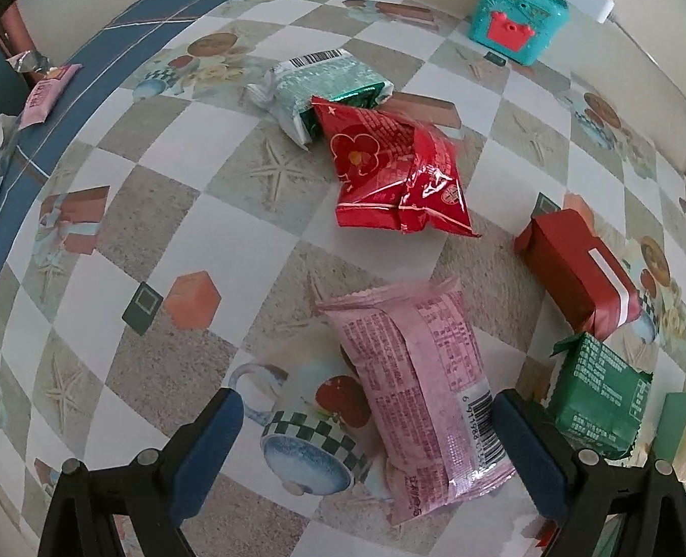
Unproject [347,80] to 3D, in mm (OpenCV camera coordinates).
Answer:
(0, -114, 153)

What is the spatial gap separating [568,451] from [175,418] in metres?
0.163

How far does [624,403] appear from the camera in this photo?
0.089 metres

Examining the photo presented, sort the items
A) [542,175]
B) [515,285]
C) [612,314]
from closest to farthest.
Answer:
[612,314] → [515,285] → [542,175]

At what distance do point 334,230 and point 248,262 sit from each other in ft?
0.150

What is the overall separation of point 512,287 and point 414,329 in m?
0.078

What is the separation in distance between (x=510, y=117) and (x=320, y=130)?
14.4 centimetres

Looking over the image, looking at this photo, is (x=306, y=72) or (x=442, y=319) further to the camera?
(x=306, y=72)

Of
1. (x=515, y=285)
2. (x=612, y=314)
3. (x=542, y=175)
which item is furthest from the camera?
(x=542, y=175)

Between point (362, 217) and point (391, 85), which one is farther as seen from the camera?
point (391, 85)

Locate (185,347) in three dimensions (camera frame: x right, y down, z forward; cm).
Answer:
(-7.8, 3.2, 13.7)

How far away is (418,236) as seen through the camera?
156 mm

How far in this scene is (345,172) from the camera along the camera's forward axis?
153 millimetres

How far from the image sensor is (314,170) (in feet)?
0.541

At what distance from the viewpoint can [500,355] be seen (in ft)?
0.458

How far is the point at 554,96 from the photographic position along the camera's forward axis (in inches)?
7.97

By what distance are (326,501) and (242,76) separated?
27.3cm

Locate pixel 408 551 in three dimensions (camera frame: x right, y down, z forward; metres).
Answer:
(0.030, 0.137, 0.110)

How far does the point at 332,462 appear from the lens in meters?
0.124

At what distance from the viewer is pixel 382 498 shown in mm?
119

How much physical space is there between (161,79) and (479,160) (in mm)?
260

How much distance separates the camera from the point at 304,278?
14.8 centimetres

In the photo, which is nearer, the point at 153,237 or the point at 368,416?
the point at 368,416
